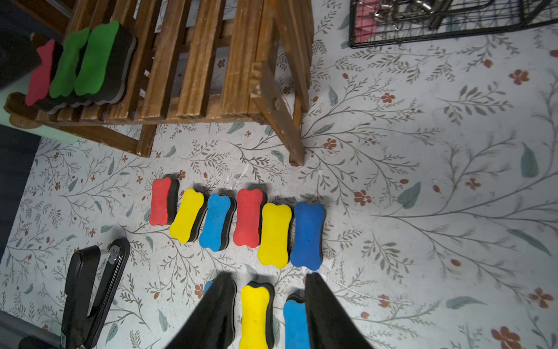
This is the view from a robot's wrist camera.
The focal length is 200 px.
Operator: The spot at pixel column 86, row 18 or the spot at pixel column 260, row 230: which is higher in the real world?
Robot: The spot at pixel column 86, row 18.
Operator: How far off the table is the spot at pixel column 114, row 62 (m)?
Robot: 0.163 metres.
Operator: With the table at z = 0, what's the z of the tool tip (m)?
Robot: 0.164 metres.
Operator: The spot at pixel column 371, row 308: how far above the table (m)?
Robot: 0.000 metres.
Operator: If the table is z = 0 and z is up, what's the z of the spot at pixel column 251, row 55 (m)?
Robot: 0.150 metres.
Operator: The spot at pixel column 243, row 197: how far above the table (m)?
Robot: 0.020 metres.
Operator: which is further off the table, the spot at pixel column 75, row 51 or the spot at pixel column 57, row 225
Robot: The spot at pixel column 75, row 51.
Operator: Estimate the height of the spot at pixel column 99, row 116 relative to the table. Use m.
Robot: 0.145 metres.
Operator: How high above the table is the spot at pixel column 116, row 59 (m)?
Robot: 0.162 metres.
